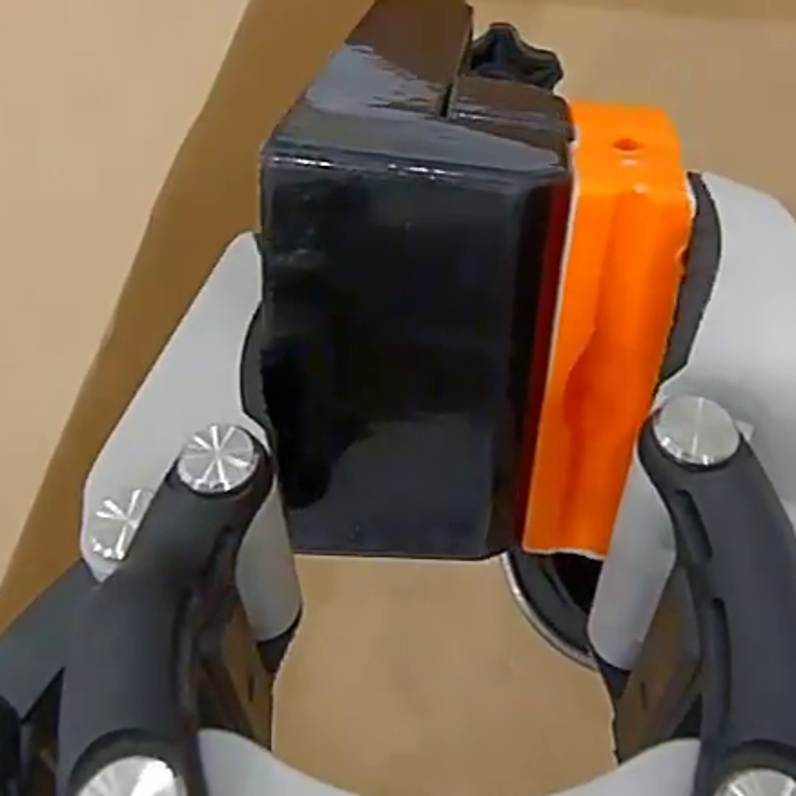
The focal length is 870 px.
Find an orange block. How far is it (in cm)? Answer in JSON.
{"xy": [634, 204], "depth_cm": 9.5}
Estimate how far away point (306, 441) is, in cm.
10.7
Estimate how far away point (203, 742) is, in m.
0.065
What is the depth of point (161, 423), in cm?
9.5
